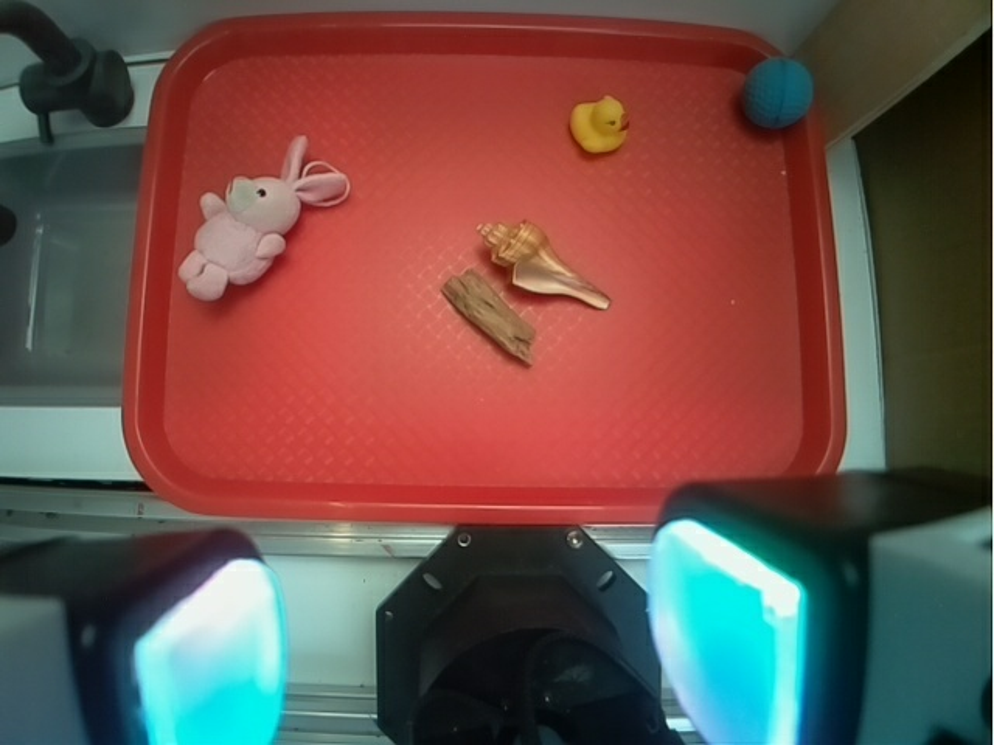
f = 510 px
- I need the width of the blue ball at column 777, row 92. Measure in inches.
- 1.6 in
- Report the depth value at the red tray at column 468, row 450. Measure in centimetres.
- 28.6 cm
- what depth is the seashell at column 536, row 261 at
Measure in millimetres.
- 271 mm
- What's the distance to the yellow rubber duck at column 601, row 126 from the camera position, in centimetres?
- 28.7 cm
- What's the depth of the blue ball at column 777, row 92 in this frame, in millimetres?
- 284 mm
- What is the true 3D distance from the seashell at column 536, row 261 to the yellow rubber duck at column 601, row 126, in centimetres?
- 9.3 cm
